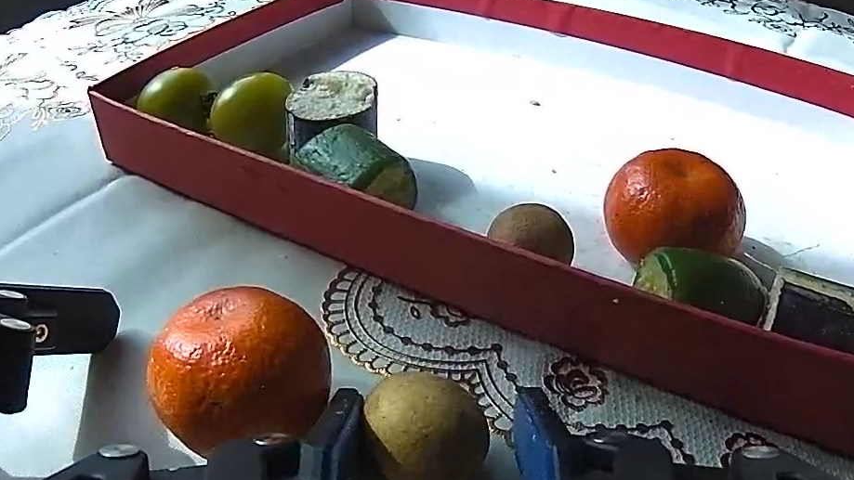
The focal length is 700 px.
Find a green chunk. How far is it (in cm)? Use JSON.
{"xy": [349, 156], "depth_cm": 21.5}
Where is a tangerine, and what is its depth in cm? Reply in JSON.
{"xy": [241, 361], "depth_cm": 14.2}
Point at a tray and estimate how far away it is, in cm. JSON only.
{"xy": [509, 97], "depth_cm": 31.3}
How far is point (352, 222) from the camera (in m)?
0.20
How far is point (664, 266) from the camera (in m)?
0.17
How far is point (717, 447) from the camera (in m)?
0.16
